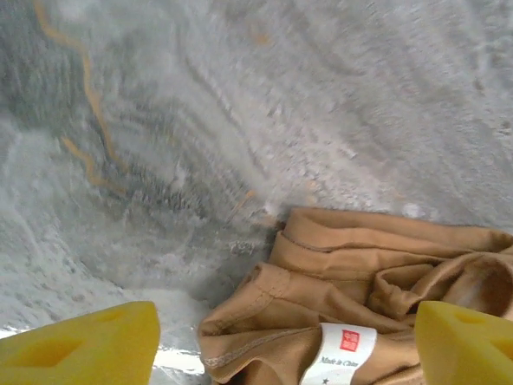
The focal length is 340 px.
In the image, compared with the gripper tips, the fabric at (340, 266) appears higher.
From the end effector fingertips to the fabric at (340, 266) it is 7 cm.
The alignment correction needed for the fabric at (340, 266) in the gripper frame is 3 cm right and 3 cm down.
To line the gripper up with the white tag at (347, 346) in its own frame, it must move 4 cm down.
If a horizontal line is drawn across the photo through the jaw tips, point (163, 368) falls below it.
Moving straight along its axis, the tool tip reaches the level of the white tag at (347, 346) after 3 cm.
